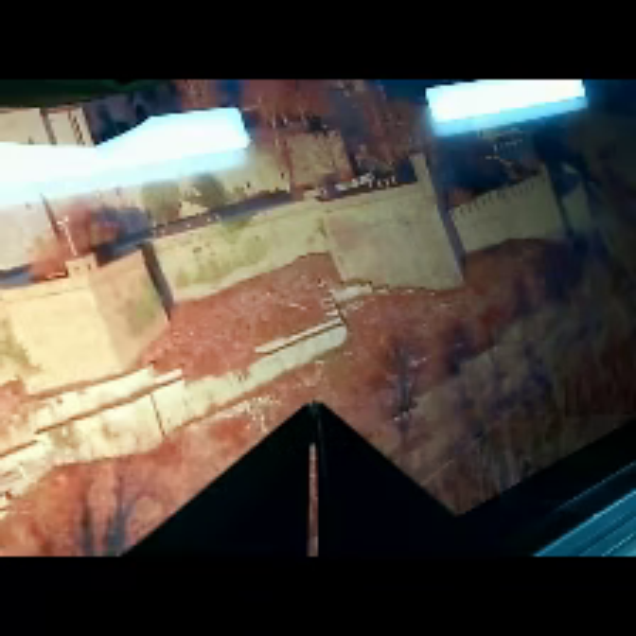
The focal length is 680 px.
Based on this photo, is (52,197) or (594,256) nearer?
(52,197)

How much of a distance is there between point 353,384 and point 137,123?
0.23 meters

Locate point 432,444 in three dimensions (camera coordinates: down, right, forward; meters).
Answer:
(0.089, 0.105, 0.526)

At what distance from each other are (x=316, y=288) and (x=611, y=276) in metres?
0.31

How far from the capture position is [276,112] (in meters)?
0.50

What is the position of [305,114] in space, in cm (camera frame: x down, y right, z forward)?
(-16.0, 0.6, 50.8)

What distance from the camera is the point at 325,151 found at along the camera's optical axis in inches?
20.04

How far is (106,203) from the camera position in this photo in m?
0.43

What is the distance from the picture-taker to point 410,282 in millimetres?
532

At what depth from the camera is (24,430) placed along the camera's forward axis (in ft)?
1.31

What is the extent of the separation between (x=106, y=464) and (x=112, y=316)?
0.09m

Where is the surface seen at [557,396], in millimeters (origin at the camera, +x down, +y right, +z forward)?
(58, 226, 589)

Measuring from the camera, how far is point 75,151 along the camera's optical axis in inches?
16.84

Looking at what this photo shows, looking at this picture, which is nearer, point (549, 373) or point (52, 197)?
point (52, 197)

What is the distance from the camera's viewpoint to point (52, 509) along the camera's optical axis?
401 mm

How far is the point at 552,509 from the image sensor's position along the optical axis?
1.880ft

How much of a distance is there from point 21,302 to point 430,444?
310mm

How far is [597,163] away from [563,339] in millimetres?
179

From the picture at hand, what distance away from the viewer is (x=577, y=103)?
642 millimetres

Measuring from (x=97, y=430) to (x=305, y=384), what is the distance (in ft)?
0.48
